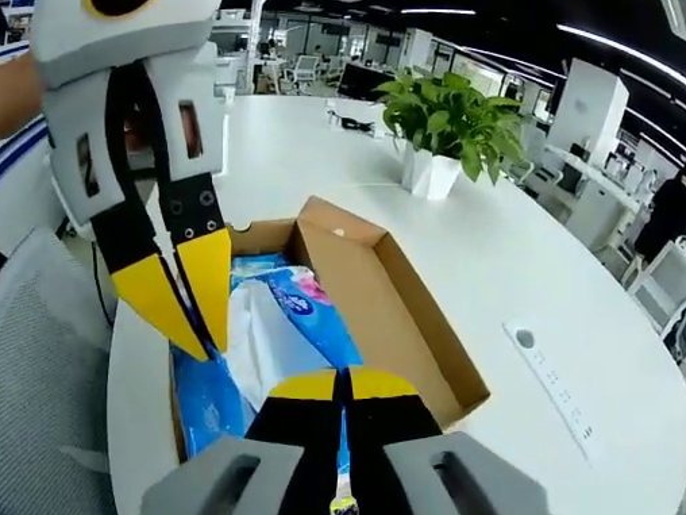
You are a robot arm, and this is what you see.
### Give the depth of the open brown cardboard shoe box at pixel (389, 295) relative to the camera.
Its depth is about 395 mm.

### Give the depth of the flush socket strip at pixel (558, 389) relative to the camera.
Its depth is about 317 mm.

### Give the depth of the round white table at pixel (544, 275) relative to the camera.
Its depth is about 535 mm.

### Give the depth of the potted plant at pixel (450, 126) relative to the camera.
Its depth is about 545 mm.

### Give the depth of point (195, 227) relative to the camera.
Its depth is about 95 mm.

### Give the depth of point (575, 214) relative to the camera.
Its depth is about 2242 mm.

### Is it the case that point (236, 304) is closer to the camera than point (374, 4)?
Yes.

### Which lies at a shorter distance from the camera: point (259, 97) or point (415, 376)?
That would be point (415, 376).

